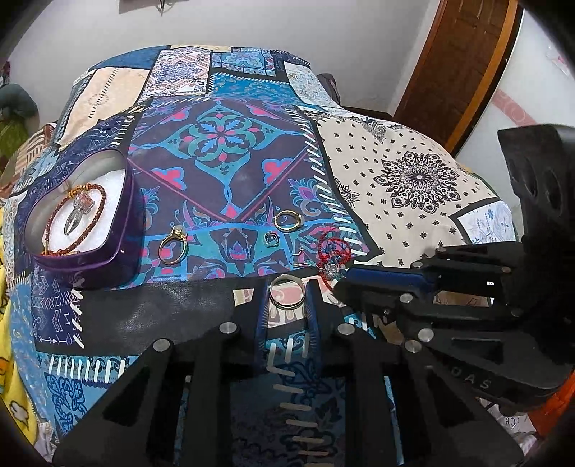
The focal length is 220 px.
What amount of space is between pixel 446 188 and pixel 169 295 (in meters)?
0.269

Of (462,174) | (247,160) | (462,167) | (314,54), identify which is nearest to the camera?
(247,160)

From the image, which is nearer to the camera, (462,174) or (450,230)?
(450,230)

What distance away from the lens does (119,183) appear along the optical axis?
109 mm

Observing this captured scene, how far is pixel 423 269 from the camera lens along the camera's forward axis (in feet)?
0.379

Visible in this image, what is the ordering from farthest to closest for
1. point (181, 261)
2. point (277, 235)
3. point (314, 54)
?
point (314, 54)
point (277, 235)
point (181, 261)

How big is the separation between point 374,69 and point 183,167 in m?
1.978

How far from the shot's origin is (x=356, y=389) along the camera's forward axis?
0.050 meters

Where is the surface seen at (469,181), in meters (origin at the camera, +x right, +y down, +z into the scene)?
(0.223, -0.062, 0.199)

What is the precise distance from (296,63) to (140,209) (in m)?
0.720

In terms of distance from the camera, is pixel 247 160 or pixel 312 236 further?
pixel 247 160

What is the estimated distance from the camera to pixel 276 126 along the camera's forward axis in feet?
0.681

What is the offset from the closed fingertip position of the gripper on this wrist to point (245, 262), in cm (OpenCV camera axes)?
(-2.5, -1.6, 0.0)

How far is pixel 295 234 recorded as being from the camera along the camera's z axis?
0.516ft

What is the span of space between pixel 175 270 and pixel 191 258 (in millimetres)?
12

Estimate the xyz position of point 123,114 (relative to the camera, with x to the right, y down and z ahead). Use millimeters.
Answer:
(-202, -143, 184)

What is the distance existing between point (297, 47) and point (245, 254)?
157.2cm

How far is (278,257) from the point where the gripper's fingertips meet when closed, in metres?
0.022

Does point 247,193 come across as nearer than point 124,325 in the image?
No

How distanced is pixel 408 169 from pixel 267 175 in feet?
0.565

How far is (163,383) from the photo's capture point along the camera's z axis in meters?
0.049

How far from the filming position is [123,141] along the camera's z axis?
159mm

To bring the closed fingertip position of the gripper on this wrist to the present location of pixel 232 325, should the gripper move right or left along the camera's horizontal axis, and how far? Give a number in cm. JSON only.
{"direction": "left", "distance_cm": 2.2}

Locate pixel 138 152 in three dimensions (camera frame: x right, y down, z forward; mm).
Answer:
(-137, -72, 159)

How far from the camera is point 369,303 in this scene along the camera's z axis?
4.32 inches

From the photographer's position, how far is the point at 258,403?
7.8 cm

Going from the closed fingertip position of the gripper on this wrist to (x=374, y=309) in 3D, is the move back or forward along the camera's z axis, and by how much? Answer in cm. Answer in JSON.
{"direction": "back", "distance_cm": 2.3}
